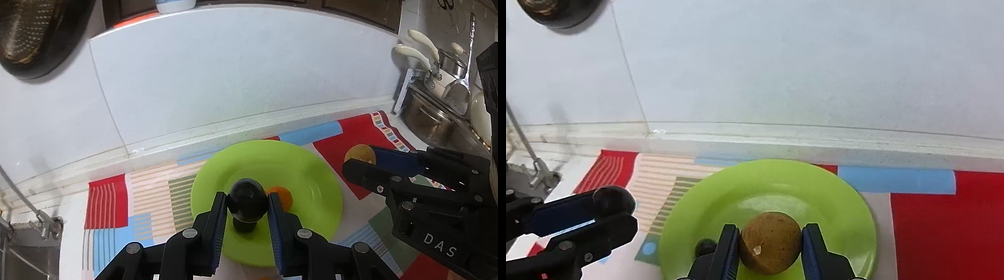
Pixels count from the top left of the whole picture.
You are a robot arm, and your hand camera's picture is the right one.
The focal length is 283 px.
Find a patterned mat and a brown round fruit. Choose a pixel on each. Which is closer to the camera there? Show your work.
Patterned mat: at (963, 230), depth ≈ 25.4 cm
Brown round fruit: at (771, 241), depth ≈ 10.8 cm
Compare the depths: 10.8 < 25.4
Closer: brown round fruit
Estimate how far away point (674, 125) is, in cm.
37.8
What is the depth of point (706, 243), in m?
0.25
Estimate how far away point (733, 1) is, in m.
0.26
